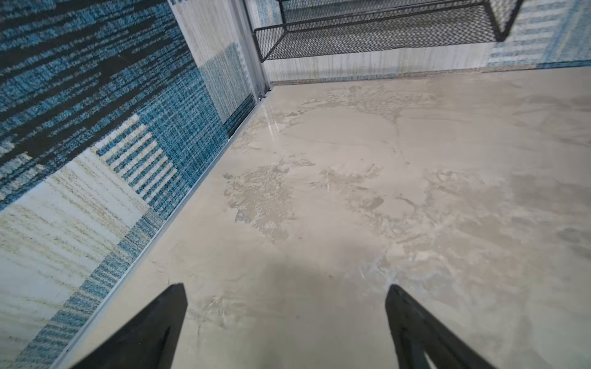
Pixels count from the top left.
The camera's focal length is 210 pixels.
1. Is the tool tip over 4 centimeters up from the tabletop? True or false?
True
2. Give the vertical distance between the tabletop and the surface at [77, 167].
It's 9.2 centimeters up.
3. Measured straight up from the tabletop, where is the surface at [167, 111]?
It's 7.6 centimeters up.
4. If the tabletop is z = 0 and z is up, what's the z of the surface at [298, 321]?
It's 0.0 centimeters up.
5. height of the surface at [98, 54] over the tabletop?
Its height is 16.9 centimeters.
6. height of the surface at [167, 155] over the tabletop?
It's 2.7 centimeters up.
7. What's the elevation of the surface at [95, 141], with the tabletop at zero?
Its height is 10.1 centimeters.
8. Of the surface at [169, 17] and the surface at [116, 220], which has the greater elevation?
It's the surface at [169, 17].
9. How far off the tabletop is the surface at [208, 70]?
Its height is 8.5 centimeters.
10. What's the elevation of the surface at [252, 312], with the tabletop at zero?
Its height is 0.0 centimeters.
